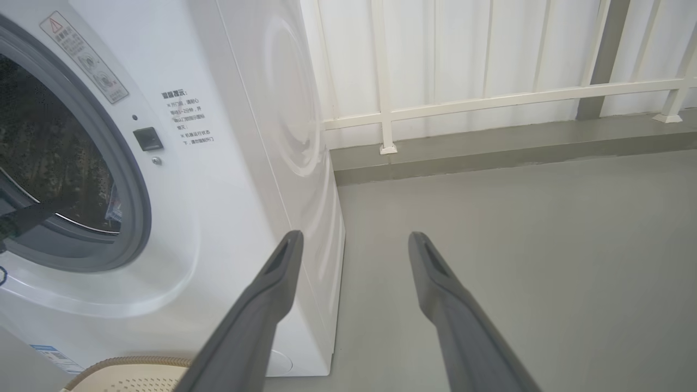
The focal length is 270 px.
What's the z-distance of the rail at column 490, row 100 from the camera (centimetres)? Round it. Roughly 103 centimetres.
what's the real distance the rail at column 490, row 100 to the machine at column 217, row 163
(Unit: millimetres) Roughly 1100 millimetres.
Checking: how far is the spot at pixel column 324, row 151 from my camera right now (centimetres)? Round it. Roughly 63 centimetres.
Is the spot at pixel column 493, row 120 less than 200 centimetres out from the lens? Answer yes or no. Yes.
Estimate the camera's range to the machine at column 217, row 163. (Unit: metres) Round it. Roughly 0.25 metres.
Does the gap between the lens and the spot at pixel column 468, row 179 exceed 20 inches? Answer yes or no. Yes.
